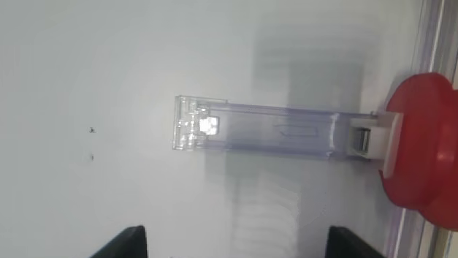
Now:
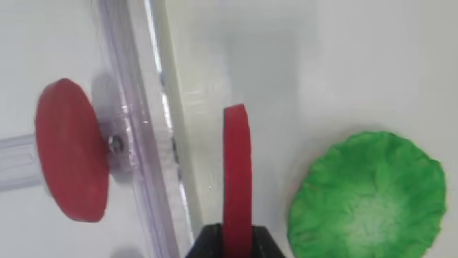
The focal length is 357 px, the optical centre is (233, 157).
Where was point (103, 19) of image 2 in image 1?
[431, 26]
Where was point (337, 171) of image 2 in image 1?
out of view
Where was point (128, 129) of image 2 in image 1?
hidden
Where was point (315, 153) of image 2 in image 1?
out of view
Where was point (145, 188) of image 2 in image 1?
hidden
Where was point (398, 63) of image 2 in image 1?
out of view
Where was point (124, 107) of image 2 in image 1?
hidden
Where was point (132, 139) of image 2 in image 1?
hidden
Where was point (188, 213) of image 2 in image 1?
hidden
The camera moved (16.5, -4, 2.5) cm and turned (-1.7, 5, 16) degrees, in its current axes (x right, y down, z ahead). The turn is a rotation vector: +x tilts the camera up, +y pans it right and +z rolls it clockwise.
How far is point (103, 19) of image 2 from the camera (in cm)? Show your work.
In image 1: (431, 26)
Lens distortion: small
Corrected for the turn = (431, 26) rotated by (1.7, -5, -16) degrees = (351, -25)
Disparity in x = 351 - 103 = 248 px
Pixels from centre = 351 - 233 = 118 px
Depth = (focal length * move right - pixels from centre * move ahead) / disparity = (357 * 16.5 - 118 * 2.5) / 248 = (5890.5 - 295) / 248 = 5595.5 / 248 = 22.6 cm
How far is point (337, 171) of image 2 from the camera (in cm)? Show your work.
In image 1: out of view, so can't triangulate
Depth ~ 24.4 cm
